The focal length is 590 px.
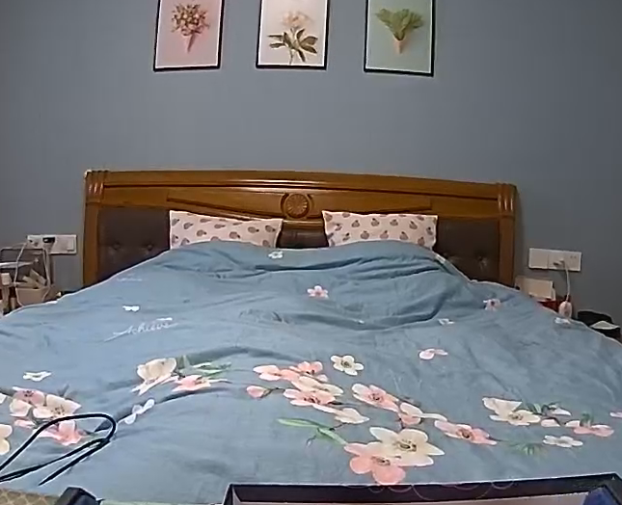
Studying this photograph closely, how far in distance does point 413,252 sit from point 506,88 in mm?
932

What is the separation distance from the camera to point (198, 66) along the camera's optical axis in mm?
2467

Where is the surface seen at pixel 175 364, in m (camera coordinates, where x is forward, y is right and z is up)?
(0.972, -0.229, -0.185)

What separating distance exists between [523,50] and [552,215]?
0.755m

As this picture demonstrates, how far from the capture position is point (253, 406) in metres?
0.737

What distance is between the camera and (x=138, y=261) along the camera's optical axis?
238.1cm

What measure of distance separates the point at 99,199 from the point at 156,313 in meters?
1.167

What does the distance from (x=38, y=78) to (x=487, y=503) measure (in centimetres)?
271.0

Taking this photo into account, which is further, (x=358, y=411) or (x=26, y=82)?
(x=26, y=82)

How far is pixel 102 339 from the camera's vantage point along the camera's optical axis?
1163mm

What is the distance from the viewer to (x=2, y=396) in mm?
900

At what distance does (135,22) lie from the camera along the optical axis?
8.070 ft

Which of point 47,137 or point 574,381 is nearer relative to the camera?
point 574,381

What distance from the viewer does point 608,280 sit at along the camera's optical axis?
249.8 centimetres

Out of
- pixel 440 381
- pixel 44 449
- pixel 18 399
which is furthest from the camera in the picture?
pixel 440 381

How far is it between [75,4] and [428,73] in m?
1.642

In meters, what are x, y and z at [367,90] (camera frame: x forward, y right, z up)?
(2.462, 0.235, 0.695)

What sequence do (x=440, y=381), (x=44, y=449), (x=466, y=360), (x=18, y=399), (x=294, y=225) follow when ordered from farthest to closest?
(x=294, y=225) > (x=466, y=360) > (x=440, y=381) > (x=18, y=399) > (x=44, y=449)

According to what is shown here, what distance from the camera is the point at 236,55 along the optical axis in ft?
8.075

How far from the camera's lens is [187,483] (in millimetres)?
558

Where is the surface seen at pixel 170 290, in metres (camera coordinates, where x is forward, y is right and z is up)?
(1.758, -0.424, -0.109)

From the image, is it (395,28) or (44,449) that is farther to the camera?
(395,28)

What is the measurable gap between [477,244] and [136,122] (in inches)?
60.62
